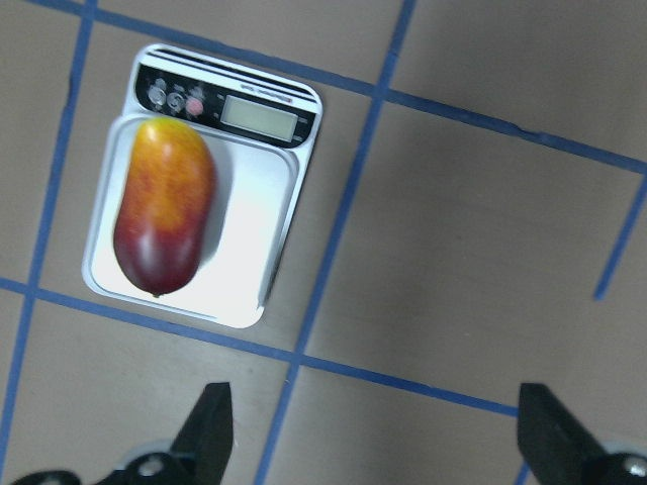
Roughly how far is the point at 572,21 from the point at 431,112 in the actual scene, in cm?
13.2 centimeters
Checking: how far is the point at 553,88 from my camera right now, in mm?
388 millimeters
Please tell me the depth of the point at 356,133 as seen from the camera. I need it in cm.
39.0 centimeters
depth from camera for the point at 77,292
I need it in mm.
411 millimeters
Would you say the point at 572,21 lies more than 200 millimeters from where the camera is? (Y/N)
Y
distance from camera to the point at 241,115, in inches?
14.3 inches
